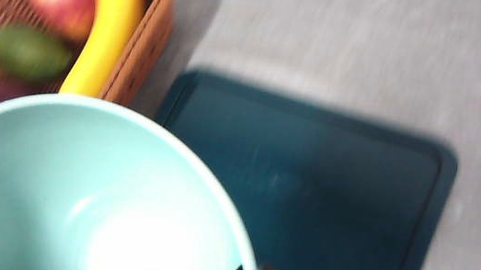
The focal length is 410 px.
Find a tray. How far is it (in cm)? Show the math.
Location: (338, 195)
Opposite edges: (263, 261), (320, 108)
Span in pixels = √((320 − 263)² + (261 − 108)²) = 163 px
Actual span ≈ 14.5 cm
Distance from the camera = focal length × actual span ÷ span in pixels = 410 × 14.5 ÷ 163 = 36.5 cm
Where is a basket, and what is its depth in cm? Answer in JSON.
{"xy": [5, 5], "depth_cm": 41.5}
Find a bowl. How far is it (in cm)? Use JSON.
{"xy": [97, 233], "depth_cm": 16.9}
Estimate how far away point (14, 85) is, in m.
0.390
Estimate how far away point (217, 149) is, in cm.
38.4
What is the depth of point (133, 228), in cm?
16.8
